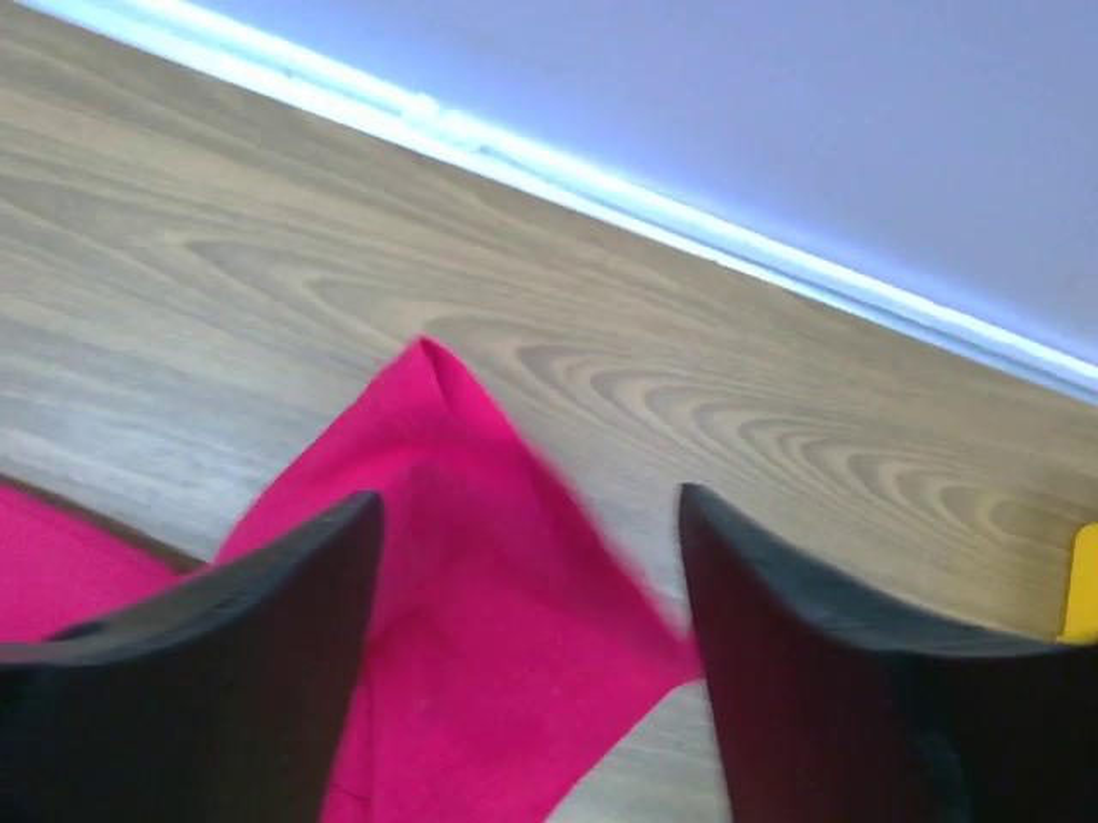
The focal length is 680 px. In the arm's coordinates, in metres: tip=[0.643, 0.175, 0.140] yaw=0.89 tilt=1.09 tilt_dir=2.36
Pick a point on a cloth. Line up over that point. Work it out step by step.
Cloth: pixel (520, 650)
Where the gripper would land: (493, 525)
Gap right in the image ≈ 0.010 m
Gap up in the image ≈ -0.043 m
Image right, in the arm's axes = (cos(yaw), sin(yaw)) = (cos(0.89), sin(0.89)) = (0.629, 0.777)
Image up, in the arm's axes = (-sin(yaw), cos(yaw)) = (-0.777, 0.629)
Move = gap right × image right + gap up × image up = 0.010 × (0.629, 0.777) + (-0.043) × (-0.777, 0.629) = (0.040, -0.019) m
Target = tip + move = (0.643, 0.175) + (0.040, -0.019) = (0.683, 0.156) m
Length of the move = √(0.040² + (-0.019)²) = 0.044 m
Lined up before the move (within 0.02 m)? 0.044 ≥ 0.02, so no
